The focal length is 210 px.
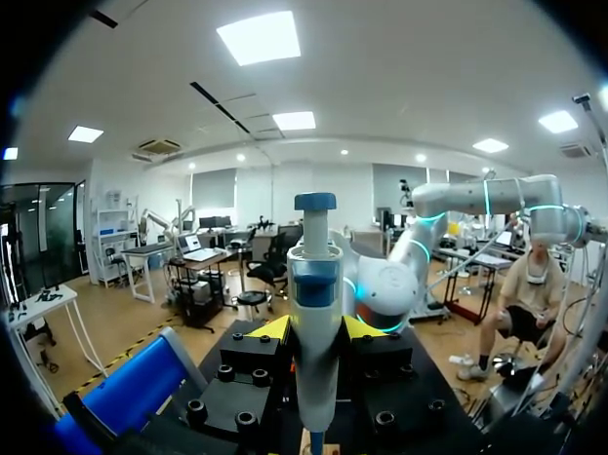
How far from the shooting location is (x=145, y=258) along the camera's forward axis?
2290 millimetres

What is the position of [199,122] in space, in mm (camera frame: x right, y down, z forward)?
(-1603, -1624, 2579)

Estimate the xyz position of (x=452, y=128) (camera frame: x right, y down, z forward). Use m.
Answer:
(2.337, -1.657, 2.411)

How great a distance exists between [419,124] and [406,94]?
37.14 inches

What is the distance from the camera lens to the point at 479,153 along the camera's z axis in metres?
3.125

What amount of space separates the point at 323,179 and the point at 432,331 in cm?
440.6

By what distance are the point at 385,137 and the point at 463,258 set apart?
2624 mm

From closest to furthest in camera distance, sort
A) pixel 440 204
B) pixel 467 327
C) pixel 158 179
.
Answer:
pixel 440 204
pixel 467 327
pixel 158 179

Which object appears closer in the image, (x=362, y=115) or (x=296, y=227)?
(x=362, y=115)

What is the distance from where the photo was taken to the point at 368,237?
16.358ft

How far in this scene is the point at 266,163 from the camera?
5.246 meters

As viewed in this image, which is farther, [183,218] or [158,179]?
[158,179]

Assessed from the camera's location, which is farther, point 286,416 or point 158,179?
point 158,179

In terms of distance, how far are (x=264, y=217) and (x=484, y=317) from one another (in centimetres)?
519.5

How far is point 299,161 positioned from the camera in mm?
5293

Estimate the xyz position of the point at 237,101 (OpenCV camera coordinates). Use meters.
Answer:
(-0.855, -1.606, 2.186)

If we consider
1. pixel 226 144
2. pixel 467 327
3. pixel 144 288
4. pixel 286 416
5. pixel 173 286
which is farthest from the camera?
pixel 226 144

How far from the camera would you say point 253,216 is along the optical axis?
5510 mm

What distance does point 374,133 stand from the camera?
3359mm

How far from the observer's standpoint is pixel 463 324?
5.244ft

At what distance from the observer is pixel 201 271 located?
2.986m

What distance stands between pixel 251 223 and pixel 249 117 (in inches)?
127.55

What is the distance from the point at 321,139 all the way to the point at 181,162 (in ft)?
10.964
